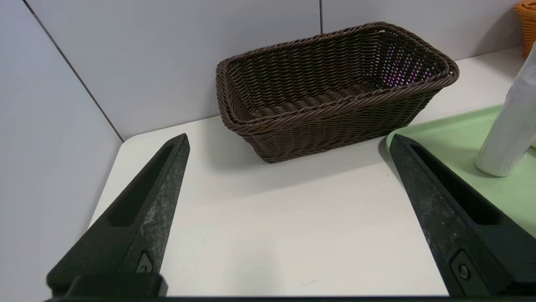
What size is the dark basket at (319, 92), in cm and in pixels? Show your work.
Physical size ~ 29.3 cm
Edge pixels: (221, 116), (454, 62)
Apparent size = sqrt((454 - 221)**2 + (116 - 62)**2) = 239 px
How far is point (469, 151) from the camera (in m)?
0.343
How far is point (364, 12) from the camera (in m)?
0.436
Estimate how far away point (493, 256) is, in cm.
6.4
